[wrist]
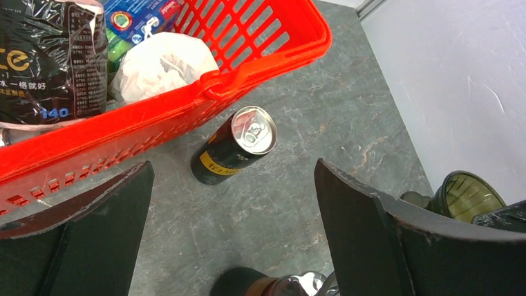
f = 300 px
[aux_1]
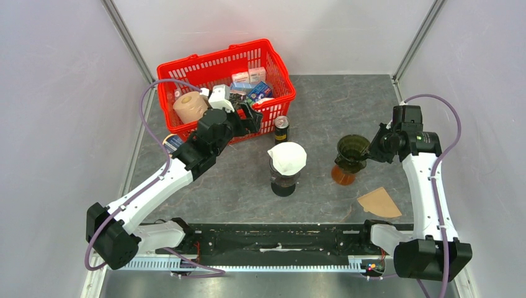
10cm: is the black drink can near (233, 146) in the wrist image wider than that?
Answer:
no
